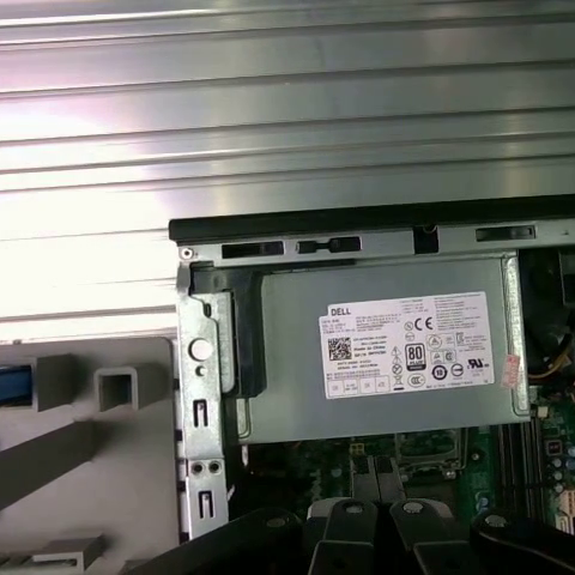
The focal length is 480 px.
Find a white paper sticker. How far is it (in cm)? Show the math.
Pixel: (410, 344)
Edge pixels: (323, 352), (490, 337)
Size in the image = √((490 − 323)² + (352 − 337)²) = 168 px
Physical size ≈ 7.7 cm
Depth = focal length × physical size / size in the image = 480 × 7.7 / 168 = 22.0 cm
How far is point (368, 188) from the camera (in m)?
0.380
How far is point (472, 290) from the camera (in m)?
0.217
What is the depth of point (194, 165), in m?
0.378
